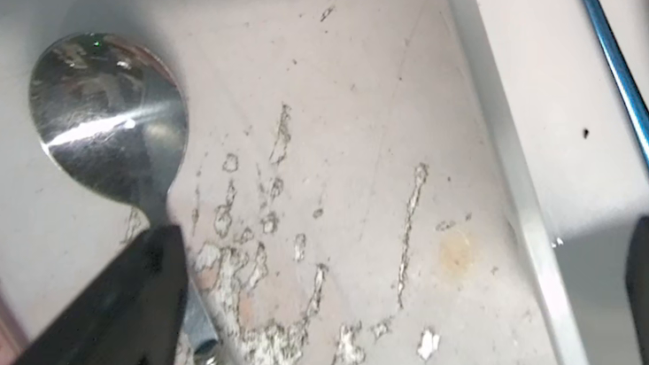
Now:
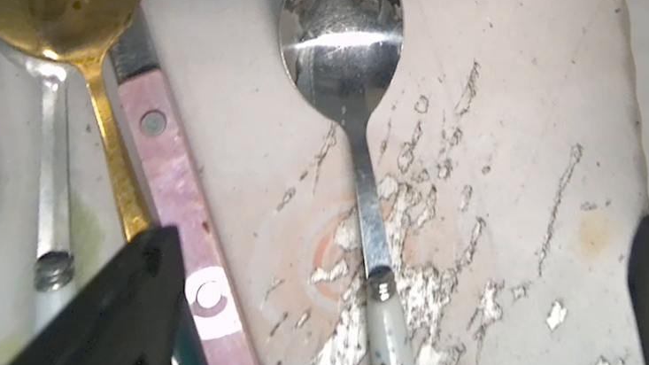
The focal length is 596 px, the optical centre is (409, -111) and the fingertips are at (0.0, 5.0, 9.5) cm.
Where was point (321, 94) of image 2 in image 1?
[92, 186]
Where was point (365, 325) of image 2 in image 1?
out of view
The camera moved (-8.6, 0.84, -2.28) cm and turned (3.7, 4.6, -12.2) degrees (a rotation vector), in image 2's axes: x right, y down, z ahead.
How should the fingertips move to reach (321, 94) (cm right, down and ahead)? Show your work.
Match in image 1: (92, 186)
Lens distortion: small
Corrected for the turn = (92, 186) rotated by (-3.7, -4.6, 12.2) degrees = (-50, 166)
Parallax in x = -50 - 321 = -371 px
Pixels from centre = -50 - 409 = -459 px
Depth = (focal length × move right - pixels from centre × move ahead) / parallax = (596 × (-8.6) - (-459) × (-2.28)) / (-371) = (-5125.6 - 1046.52) / (-371) = -6172.12 / (-371) = 16.6 cm
Right of the camera ≈ -2.4 cm
Down from the camera ≈ 5.3 cm
Offset = (right, down, depth) - fingertips = (-2.4, 5.3, 16.6) - (0.0, 5.0, 9.5) = (-2.4, 0.3, 7.1) cm
Would the fingertips close on that exact spot? no
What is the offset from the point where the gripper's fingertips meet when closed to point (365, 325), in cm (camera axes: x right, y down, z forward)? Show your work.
Match in image 1: out of view, so can't triangulate
Estimated depth ≈ 18.1 cm
Right of the camera ≈ -1.3 cm
Down from the camera ≈ 12.3 cm
Offset = (right, down, depth) - fingertips = (-1.3, 12.3, 18.1) - (0.0, 5.0, 9.5) = (-1.3, 7.3, 8.6) cm
Would the fingertips close on that exact spot? no
